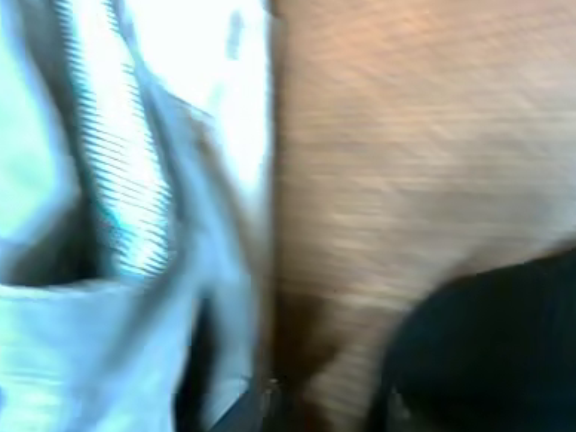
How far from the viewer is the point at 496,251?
0.458 feet

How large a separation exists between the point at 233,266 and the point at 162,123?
5.1 centimetres

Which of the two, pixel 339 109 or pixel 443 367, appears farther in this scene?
pixel 339 109

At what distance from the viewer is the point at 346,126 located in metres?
0.170

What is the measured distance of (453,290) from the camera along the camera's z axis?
0.140 m

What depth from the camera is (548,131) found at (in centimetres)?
13.7

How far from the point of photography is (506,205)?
14.0 centimetres

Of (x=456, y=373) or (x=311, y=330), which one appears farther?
(x=311, y=330)

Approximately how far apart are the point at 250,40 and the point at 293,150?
40 mm

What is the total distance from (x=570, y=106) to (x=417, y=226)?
57 millimetres

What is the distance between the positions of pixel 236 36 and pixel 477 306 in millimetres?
118

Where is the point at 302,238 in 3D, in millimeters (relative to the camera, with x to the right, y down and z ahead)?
(5, 8, 172)

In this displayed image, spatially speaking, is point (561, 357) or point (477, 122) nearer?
point (561, 357)

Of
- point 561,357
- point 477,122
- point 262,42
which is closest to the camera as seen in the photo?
point 561,357

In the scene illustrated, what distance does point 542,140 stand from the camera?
0.138 metres

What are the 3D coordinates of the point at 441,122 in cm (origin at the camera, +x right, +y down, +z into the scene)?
(5.0, -3.0, 15.4)

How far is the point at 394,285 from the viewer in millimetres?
153

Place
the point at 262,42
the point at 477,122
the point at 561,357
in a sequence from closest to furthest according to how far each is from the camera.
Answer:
the point at 561,357
the point at 477,122
the point at 262,42

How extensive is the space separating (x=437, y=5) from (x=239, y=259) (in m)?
0.107

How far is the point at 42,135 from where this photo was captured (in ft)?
0.517

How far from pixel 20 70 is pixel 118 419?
0.365ft

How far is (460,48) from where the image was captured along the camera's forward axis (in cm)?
15.4

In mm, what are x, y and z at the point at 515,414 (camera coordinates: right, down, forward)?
(63, 55, 126)
